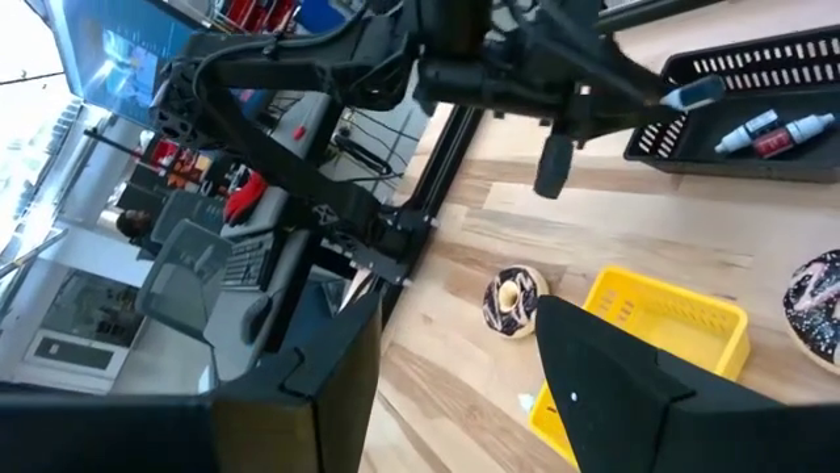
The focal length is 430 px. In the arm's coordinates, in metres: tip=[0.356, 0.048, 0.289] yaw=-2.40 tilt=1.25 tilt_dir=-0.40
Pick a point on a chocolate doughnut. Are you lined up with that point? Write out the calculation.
Chocolate doughnut: at (515, 291)
Spot straight below the gripper: (830, 469)
Gap right in the picture ≈ -0.180 m
Gap up in the picture ≈ 0.199 m
Picture right, in the arm's axes = (cos(yaw), sin(yaw)) = (cos(-2.40), sin(-2.40)) = (-0.737, -0.675)
Picture up, in the arm's axes = (-sin(yaw), cos(yaw)) = (0.675, -0.737)
Move = gap right × picture right + gap up × picture up = -0.180 × (-0.737, -0.675) + 0.199 × (0.675, -0.737) = (0.267, -0.025) m
Target = tip + move = (0.356, 0.048) + (0.267, -0.025) = (0.623, 0.023) m
Length of the move = √(0.267² + (-0.025)²) = 0.268 m
Lined up (within 0.02 m)? 0.268 ≥ 0.02, so no
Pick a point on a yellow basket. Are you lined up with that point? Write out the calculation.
Yellow basket: at (687, 322)
Spot straight below the gripper: (830, 469)
Gap right in the picture ≈ -0.037 m
Gap up in the picture ≈ 0.110 m
Picture right, in the arm's axes = (cos(yaw), sin(yaw)) = (cos(-2.40), sin(-2.40)) = (-0.737, -0.675)
Picture up, in the arm's axes = (-sin(yaw), cos(yaw)) = (0.675, -0.737)
Move = gap right × picture right + gap up × picture up = -0.037 × (-0.737, -0.675) + 0.110 × (0.675, -0.737) = (0.102, -0.056) m
Target = tip + move = (0.356, 0.048) + (0.102, -0.056) = (0.458, -0.008) m
Length of the move = √(0.102² + (-0.056)²) = 0.116 m
Lined up (within 0.02 m)? 0.116 ≥ 0.02, so no
